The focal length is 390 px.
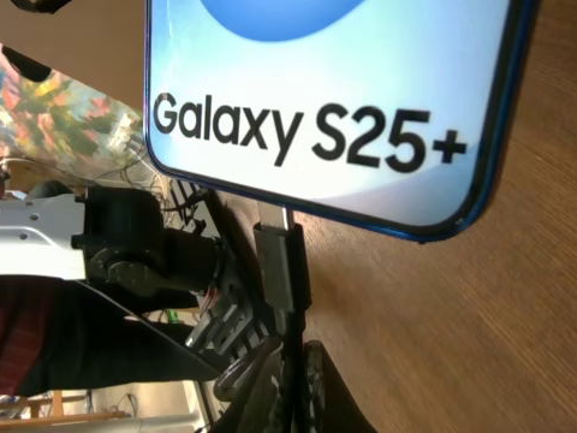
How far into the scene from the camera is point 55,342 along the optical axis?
2.614 ft

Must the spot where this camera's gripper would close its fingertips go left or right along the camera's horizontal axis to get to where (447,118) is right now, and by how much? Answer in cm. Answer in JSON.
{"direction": "right", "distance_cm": 1.9}

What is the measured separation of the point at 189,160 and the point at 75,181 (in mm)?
2962

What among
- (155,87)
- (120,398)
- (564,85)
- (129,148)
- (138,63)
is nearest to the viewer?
(155,87)

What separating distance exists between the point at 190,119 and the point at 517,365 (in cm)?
25.0

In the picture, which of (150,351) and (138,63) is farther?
(150,351)

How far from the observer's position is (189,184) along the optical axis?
553mm

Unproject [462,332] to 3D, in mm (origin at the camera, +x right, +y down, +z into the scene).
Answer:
(120, 80, 264)

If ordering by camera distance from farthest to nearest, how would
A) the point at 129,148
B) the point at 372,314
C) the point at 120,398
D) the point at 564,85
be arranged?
the point at 129,148 → the point at 120,398 → the point at 372,314 → the point at 564,85

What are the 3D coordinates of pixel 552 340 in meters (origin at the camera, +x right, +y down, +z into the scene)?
(0.157, 0.074, 0.226)

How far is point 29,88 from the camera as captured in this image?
2.325 metres

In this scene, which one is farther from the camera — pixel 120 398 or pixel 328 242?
pixel 120 398

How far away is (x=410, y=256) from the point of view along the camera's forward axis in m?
0.307

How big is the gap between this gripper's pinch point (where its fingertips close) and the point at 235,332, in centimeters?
31.0

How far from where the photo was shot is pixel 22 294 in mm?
780

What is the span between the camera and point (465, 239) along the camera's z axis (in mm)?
279

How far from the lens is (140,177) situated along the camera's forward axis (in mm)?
2777

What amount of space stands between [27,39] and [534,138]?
82.6 cm

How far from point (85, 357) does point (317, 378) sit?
2.986 feet

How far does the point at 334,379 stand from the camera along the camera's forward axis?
0.072 m

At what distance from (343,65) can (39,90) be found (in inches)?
111.38

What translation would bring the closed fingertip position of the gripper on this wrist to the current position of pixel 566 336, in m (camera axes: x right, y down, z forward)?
(0.160, 0.035, 0.126)

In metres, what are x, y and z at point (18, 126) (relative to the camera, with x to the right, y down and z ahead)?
(-1.656, -0.551, 2.429)

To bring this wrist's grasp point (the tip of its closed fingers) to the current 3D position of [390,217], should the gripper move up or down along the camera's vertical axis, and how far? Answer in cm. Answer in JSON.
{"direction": "up", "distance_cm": 3.4}

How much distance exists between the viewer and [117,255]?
1.127 feet
